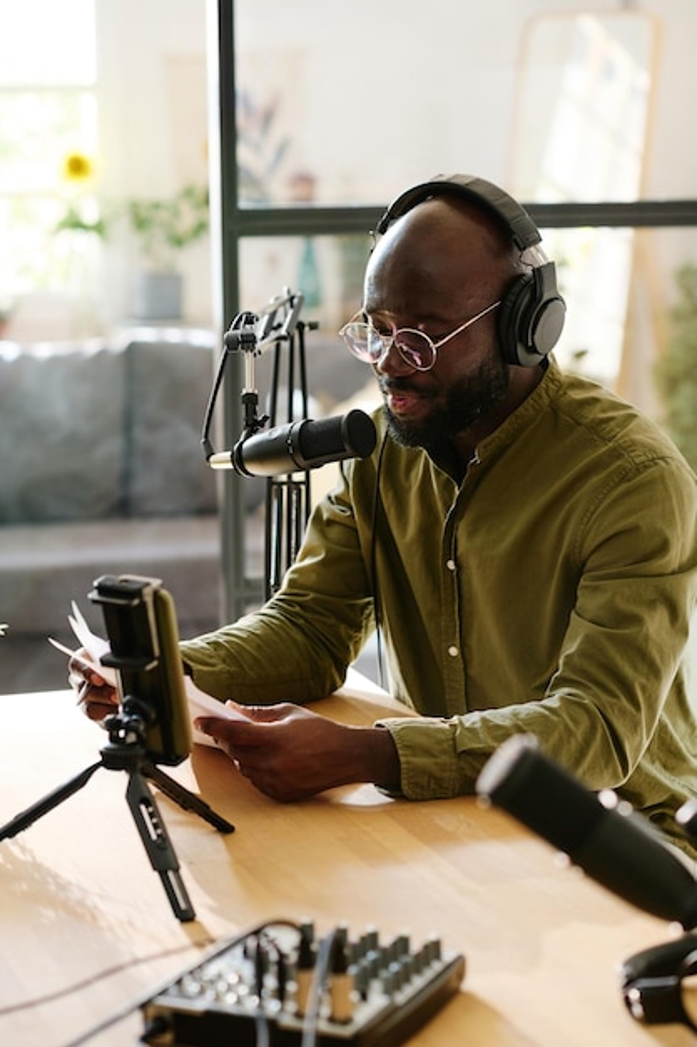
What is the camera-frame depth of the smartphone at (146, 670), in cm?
125.0
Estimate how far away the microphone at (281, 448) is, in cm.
142.7
